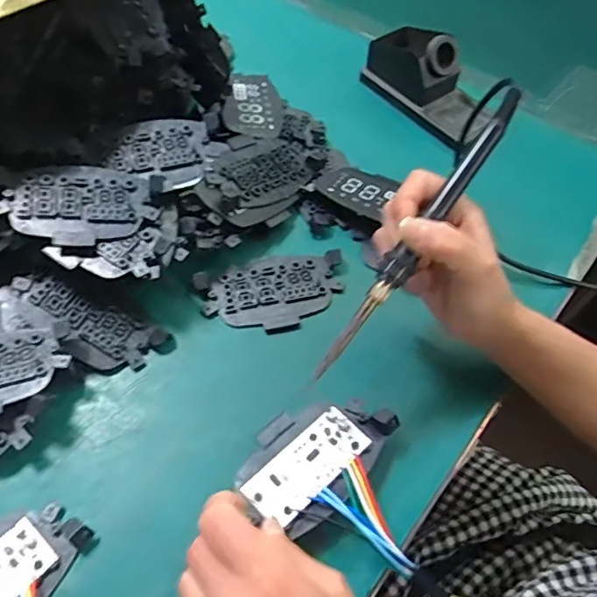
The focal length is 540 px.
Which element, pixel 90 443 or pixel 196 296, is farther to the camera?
pixel 196 296

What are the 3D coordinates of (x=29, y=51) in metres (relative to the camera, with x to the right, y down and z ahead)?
(-0.219, -0.201, 0.439)

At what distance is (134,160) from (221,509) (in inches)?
11.50

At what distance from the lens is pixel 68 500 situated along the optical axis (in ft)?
1.147

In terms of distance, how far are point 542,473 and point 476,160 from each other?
374mm

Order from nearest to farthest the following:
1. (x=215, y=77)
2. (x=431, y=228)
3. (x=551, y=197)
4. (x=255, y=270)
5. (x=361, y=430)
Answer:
(x=431, y=228)
(x=361, y=430)
(x=255, y=270)
(x=215, y=77)
(x=551, y=197)

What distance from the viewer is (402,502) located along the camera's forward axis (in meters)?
0.354

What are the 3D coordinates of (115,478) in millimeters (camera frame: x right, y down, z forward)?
(-122, 120, 359)

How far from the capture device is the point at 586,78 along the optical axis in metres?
0.629

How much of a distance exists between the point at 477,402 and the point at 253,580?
0.718 feet

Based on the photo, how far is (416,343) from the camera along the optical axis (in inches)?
16.55

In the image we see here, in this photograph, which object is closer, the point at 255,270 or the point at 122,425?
the point at 122,425

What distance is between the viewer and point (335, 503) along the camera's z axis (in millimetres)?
327

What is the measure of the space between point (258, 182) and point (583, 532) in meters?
0.430

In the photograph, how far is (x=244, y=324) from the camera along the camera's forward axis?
0.423m

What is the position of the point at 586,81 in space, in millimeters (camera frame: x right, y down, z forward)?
(332, -250, 623)

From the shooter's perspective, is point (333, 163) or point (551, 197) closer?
point (333, 163)

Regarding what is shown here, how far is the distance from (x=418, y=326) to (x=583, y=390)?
12.2 centimetres

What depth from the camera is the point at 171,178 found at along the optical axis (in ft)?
1.433

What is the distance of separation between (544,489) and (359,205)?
323 mm

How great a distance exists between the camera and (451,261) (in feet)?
1.033

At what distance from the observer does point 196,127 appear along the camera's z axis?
1.488ft

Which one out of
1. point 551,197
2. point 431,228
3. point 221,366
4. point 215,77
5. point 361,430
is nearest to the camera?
point 431,228
